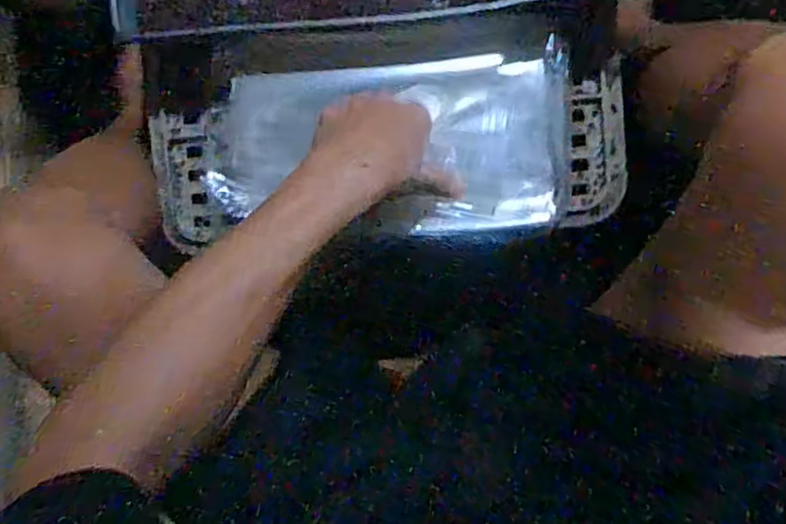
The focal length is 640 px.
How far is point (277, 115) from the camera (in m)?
0.513
